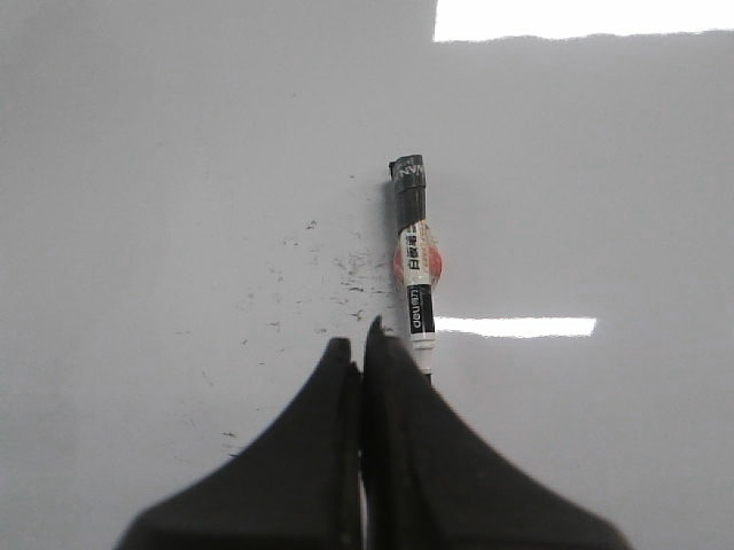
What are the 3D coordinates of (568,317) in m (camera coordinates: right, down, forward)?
(0.120, 0.041, 0.338)

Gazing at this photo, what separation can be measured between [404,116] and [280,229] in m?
0.109

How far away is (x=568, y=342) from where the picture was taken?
33.5 cm

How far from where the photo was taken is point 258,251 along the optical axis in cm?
35.0

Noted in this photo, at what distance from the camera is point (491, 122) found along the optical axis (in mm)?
363

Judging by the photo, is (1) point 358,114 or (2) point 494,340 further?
(1) point 358,114

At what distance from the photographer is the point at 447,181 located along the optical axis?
35.6 cm

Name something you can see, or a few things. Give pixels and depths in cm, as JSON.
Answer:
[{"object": "black marker", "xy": [410, 194], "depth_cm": 32.9}, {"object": "whiteboard", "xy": [173, 173], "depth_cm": 36.2}]

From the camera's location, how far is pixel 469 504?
2.47 inches

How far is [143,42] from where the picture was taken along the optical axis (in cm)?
38.2

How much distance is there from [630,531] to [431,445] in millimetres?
305

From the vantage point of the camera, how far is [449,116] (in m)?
0.365

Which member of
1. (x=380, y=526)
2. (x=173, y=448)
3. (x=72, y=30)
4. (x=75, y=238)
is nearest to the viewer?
(x=380, y=526)

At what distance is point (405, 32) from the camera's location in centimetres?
37.8

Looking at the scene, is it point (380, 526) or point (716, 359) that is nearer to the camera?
point (380, 526)

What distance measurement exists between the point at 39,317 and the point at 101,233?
62mm

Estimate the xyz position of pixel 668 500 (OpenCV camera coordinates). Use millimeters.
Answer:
(169, 141, 320)

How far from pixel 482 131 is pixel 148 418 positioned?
268mm
